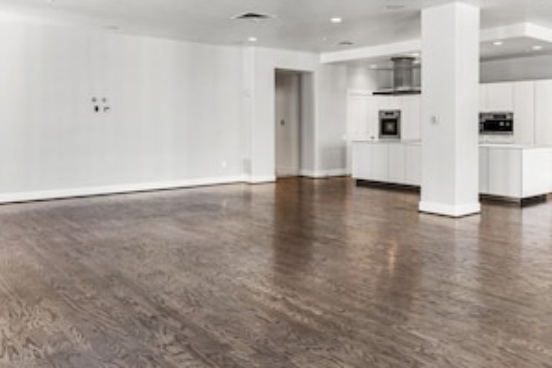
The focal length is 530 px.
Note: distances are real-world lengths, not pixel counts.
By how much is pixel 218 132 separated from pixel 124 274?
242 inches

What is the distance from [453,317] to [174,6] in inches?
208

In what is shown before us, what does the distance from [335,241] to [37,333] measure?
295 centimetres

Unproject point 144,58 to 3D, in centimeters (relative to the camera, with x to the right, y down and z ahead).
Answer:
(-226, -222, 925)

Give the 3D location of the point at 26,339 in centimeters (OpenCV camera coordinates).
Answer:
(-137, 84, 318)

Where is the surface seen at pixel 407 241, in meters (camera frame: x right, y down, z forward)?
(1.34, 0.56, 5.35)

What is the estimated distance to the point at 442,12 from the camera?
6383 mm

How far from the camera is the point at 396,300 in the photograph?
3.62 m

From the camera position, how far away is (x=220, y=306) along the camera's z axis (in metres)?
3.62

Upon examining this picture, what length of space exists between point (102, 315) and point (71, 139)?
5852mm

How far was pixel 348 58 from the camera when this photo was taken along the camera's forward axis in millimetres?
10667

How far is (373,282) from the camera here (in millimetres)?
4043

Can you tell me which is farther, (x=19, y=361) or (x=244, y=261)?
(x=244, y=261)

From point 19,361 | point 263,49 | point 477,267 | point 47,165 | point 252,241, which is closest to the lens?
point 19,361

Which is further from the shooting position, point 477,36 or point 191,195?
point 191,195

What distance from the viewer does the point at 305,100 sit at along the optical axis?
11.6 meters

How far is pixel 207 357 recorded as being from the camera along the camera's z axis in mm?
2845

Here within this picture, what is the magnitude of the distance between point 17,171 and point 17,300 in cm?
503

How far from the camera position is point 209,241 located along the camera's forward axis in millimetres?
5550

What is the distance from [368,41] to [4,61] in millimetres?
5955

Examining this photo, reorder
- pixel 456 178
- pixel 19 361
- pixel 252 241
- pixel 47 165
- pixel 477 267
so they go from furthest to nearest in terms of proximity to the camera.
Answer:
pixel 47 165 → pixel 456 178 → pixel 252 241 → pixel 477 267 → pixel 19 361

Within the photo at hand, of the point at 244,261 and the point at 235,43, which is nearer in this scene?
the point at 244,261

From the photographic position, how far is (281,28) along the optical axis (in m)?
8.24
